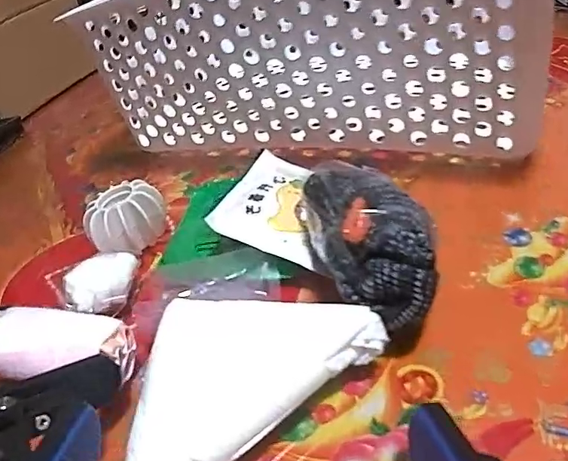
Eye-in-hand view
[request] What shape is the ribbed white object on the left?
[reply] Round, like a small pumpkin
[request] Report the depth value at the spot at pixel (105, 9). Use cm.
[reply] The depth is 23.9 cm.
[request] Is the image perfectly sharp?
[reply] No, it's a bit soft and grainy
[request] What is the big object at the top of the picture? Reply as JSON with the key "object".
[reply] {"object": "plastic basket with holes"}
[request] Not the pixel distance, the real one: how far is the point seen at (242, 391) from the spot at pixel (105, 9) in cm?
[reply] My estimate is 22.9 cm.
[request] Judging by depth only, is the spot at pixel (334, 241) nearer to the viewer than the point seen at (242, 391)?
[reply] no
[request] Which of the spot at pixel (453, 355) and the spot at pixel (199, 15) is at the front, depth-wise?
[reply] That's the spot at pixel (453, 355).
